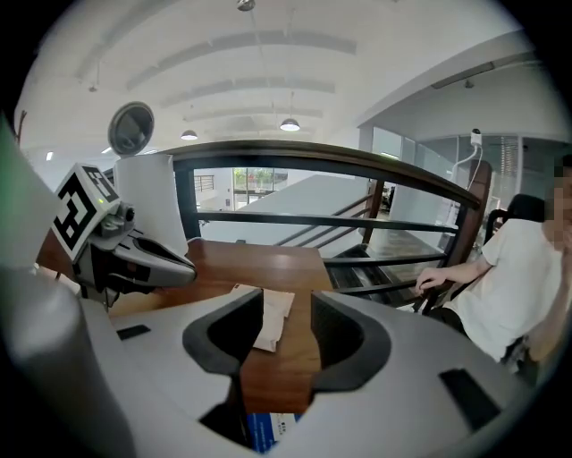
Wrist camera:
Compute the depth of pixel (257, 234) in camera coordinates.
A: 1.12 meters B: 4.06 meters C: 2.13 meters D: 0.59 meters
C
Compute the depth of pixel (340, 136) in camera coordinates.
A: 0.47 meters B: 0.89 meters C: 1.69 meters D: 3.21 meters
D
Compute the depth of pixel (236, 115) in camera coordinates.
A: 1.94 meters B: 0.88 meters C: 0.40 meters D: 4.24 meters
D
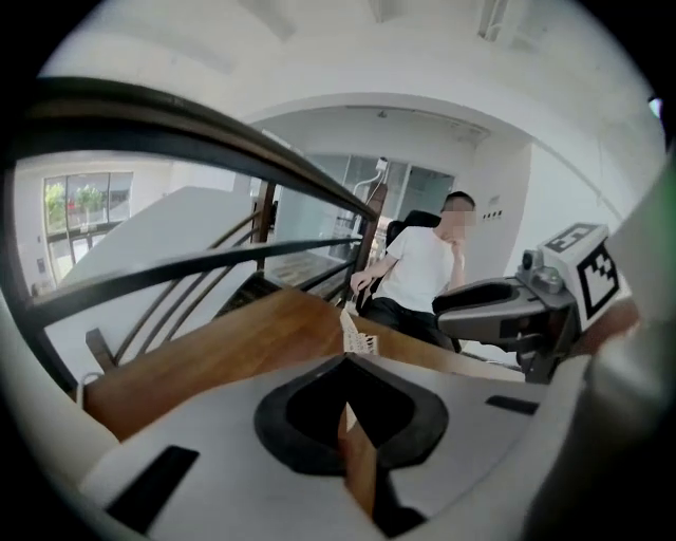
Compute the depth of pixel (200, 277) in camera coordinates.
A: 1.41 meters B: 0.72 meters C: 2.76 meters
A
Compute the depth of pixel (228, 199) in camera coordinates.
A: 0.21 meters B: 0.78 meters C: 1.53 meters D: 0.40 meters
C
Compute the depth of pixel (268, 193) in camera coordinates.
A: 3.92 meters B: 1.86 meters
B
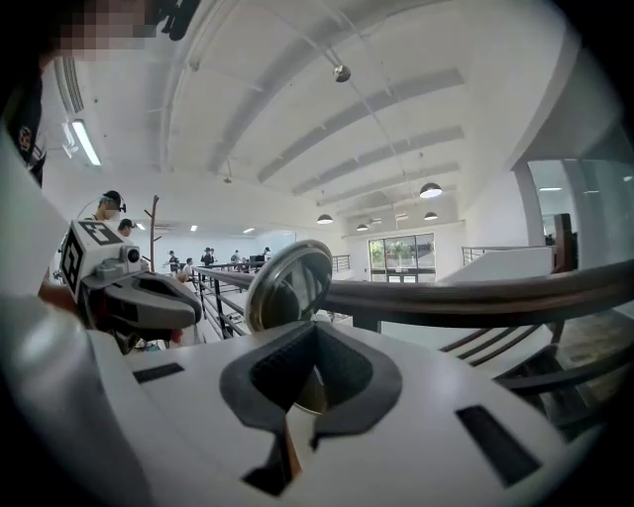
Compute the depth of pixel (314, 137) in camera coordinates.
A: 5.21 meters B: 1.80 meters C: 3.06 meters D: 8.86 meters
C
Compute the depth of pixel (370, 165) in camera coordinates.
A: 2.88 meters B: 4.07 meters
B
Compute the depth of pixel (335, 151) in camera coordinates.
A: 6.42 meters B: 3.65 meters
B
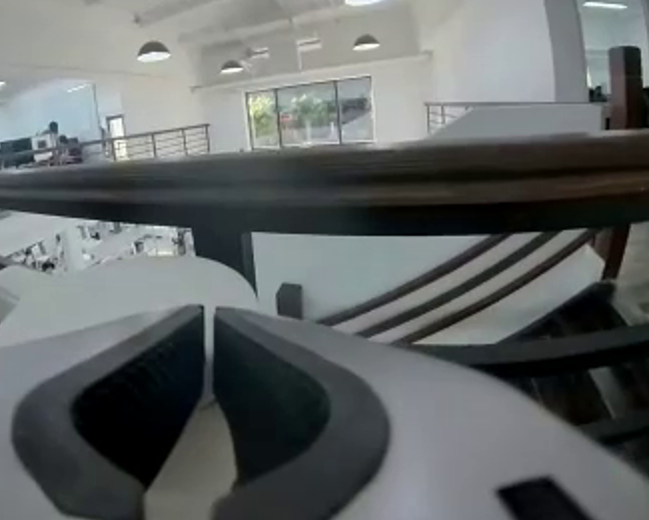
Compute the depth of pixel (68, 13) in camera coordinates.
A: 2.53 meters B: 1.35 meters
A
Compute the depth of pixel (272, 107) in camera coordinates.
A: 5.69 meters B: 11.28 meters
A
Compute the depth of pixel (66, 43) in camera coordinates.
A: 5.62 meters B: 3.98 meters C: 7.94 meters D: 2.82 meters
D
